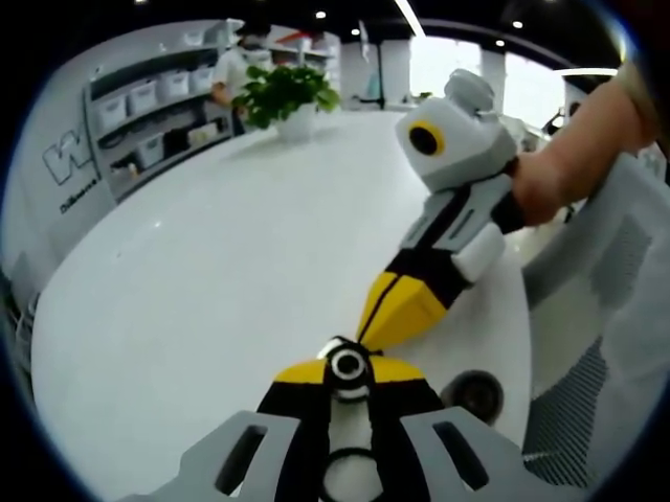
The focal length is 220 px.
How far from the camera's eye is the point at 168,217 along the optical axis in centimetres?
34.1

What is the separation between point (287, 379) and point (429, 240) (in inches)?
4.62

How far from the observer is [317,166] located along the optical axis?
1.410 ft

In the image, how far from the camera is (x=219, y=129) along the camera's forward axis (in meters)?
2.03

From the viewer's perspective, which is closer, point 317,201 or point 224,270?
point 224,270

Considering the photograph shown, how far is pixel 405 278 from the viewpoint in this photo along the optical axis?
0.388 feet

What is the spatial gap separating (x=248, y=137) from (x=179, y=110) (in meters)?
1.75

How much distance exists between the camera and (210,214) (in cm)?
31.8

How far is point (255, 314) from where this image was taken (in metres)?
0.17

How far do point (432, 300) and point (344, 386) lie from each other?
6.8 cm

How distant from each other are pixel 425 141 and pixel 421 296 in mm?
100

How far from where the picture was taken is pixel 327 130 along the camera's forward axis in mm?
781

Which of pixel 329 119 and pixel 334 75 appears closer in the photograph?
pixel 329 119

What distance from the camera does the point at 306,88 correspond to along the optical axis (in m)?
0.52

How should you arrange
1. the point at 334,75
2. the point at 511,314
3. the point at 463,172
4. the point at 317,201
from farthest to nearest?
1. the point at 334,75
2. the point at 317,201
3. the point at 511,314
4. the point at 463,172

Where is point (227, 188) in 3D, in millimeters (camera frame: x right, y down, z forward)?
(-236, -140, 397)

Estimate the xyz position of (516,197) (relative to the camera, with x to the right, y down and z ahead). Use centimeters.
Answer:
(12.0, -4.2, 11.6)
